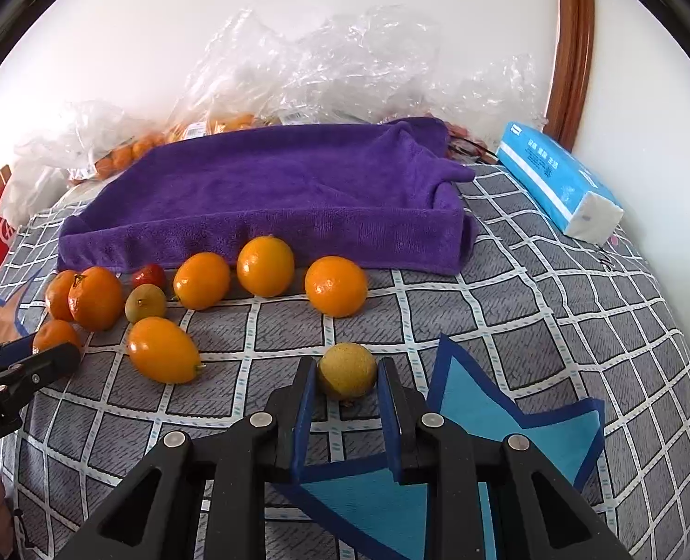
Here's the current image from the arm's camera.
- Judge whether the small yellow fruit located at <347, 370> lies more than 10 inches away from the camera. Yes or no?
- No
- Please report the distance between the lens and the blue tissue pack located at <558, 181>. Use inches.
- Roughly 8.2 inches from the viewpoint.
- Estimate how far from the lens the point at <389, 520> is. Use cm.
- I'd estimate 7.7 centimetres.
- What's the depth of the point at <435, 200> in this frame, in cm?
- About 20.0 centimetres.
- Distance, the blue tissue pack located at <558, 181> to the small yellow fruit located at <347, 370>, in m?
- ~0.263 metres
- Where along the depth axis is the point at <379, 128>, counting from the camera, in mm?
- The point at <379, 128> sits about 303 millimetres away.
